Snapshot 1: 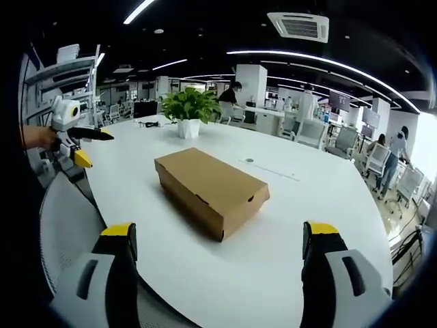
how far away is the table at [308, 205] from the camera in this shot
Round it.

0.39 metres

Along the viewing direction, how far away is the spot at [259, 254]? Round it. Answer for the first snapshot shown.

0.25 metres

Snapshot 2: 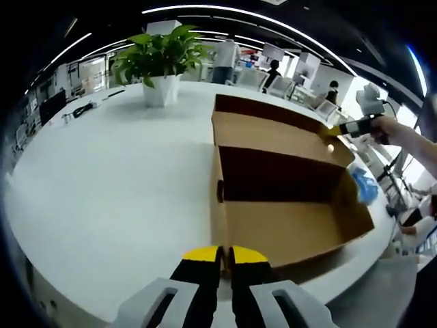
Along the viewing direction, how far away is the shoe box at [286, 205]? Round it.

0.24 metres

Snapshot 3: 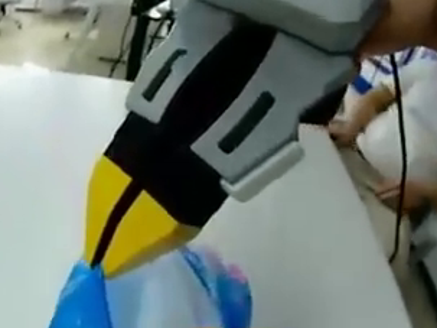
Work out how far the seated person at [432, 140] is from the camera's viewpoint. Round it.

0.75 metres

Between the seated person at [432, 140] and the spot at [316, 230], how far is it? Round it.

0.71 metres

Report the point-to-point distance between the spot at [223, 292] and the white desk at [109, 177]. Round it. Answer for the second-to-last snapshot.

0.29 metres

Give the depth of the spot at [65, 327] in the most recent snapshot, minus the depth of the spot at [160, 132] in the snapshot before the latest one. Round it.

-0.24 metres

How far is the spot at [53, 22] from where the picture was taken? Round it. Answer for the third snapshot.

3.22 metres

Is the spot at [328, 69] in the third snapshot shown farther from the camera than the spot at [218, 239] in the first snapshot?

nope

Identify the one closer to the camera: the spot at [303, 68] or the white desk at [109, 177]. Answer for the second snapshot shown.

the white desk at [109, 177]

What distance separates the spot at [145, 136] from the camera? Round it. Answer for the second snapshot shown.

0.33 metres

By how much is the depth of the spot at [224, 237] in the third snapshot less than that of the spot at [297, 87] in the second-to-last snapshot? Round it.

2.51 metres

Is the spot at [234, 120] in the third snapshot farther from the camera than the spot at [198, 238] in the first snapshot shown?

nope

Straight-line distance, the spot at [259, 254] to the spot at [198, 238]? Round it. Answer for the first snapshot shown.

0.14 metres

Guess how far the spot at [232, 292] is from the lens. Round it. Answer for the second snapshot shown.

0.15 metres

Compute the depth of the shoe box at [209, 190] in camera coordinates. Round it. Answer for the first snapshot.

0.30 metres

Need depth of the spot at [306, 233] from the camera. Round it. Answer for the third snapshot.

0.30 metres

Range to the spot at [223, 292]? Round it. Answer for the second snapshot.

0.15 metres

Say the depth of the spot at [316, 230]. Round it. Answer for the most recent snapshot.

0.31 metres

